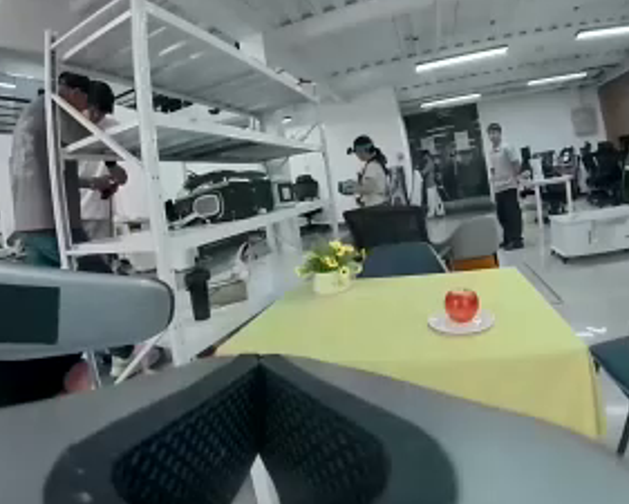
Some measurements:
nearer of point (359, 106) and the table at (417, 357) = table at (417, 357)
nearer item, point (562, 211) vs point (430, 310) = point (430, 310)
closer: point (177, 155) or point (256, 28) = point (177, 155)
